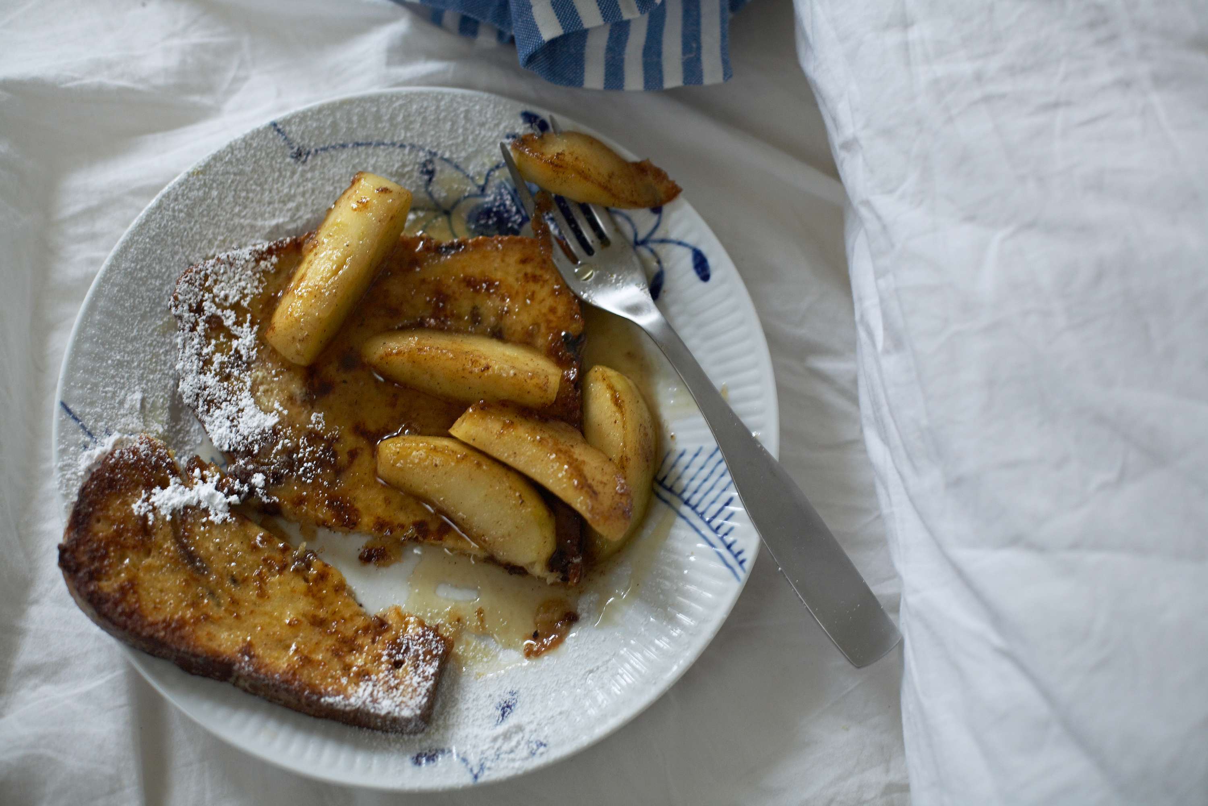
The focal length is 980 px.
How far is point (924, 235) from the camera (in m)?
0.274
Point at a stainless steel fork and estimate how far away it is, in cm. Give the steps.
Pixel: (737, 445)
Edge pixels: (505, 145), (882, 653)
Size in the image = sqrt((882 - 505)**2 + (653 - 145)**2) = 633 px
True size ~ 18.8 cm
Depth = focal length * true size / size in the image = 980 * 18.8 / 633 = 29.1 cm
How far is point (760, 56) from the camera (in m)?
0.351
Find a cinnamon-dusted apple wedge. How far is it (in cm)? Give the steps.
Pixel: (465, 368)
Edge pixels: (361, 348), (559, 382)
Size in the image = sqrt((559 - 361)**2 + (382 - 348)**2) = 201 px
True size ~ 6.0 cm
Depth = focal length * true size / size in the image = 980 * 6.0 / 201 = 29.3 cm
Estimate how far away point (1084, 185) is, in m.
0.253
